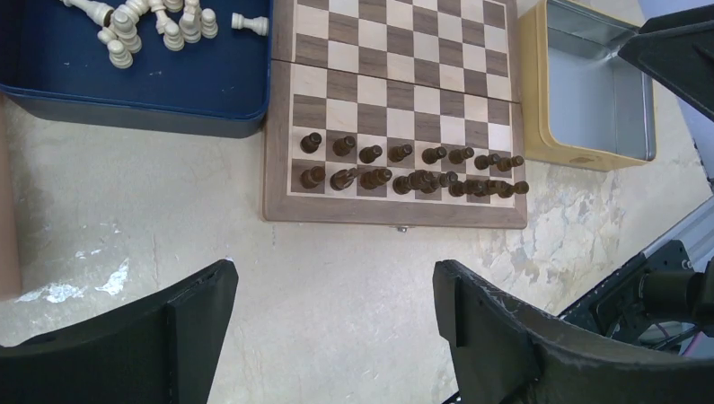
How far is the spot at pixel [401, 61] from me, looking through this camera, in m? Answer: About 0.392 m.
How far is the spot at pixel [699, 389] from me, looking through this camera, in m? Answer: About 0.042 m.
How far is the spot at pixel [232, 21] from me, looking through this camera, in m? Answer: About 0.356 m.
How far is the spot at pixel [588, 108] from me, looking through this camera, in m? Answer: About 0.518 m.
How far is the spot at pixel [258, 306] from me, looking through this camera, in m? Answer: About 0.342 m.
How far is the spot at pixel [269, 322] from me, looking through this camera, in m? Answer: About 0.343 m.
